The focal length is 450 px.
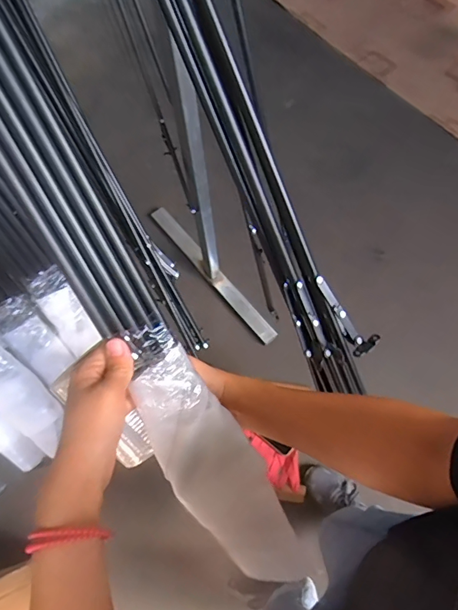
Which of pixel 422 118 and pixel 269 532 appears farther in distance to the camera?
pixel 422 118

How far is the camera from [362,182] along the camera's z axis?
5.268ft

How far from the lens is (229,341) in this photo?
4.626 ft

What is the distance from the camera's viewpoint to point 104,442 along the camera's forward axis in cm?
30.4

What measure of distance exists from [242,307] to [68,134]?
0.834 m

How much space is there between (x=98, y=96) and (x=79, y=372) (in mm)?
2149

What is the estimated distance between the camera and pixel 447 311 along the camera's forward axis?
1396 mm

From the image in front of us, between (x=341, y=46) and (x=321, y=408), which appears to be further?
(x=341, y=46)

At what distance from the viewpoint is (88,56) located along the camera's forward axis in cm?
211.8

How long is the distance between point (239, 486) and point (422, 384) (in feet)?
3.719

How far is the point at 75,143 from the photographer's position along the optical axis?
692mm

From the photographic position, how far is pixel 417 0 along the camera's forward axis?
2.132 meters

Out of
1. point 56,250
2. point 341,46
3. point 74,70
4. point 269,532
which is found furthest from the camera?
point 74,70

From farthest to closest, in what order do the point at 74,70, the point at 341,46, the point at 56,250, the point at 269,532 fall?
the point at 74,70
the point at 341,46
the point at 56,250
the point at 269,532

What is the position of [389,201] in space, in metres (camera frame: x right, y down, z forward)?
(0.561, -0.361, 1.573)

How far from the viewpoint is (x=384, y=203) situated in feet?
5.042

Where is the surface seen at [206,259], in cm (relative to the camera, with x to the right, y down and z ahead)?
(-7.1, -14.7, 145.2)

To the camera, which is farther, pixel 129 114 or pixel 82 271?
pixel 129 114

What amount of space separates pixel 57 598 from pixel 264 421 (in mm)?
218

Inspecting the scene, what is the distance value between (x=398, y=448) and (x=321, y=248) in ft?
3.848

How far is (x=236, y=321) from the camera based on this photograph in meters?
1.426

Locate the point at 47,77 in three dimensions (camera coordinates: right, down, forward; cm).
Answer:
(-26.6, -33.5, 66.0)

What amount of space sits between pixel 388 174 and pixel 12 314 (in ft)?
4.627
